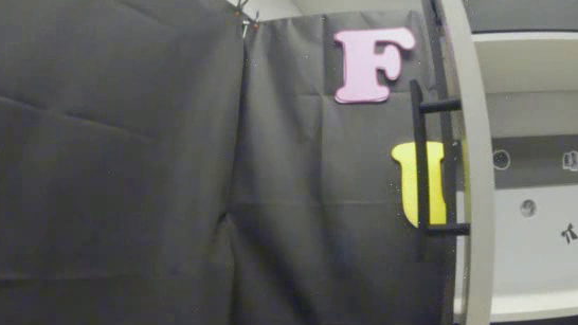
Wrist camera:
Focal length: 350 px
Query: Work out how far the point located at column 575, row 64 is from the camera's viewpoint. (Unit: millimeters) Digits only.
Result: 455
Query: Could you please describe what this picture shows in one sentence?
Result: A dark, creased sheet of material hangs beside an open pale door or panel with a black handle, with a pink letter F and a yellow letter-shaped cutout on the dark surface and pale shelving at the right.
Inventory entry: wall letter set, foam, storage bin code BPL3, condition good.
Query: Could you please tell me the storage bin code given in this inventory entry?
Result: Bin code BPL3
Query: The surface at column 229, row 324 is how far from the camera? (Unit: millimeters) Digits only.
Result: 1029
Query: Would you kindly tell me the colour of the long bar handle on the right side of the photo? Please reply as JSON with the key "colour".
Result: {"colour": "black"}
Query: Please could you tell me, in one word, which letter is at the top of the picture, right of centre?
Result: F
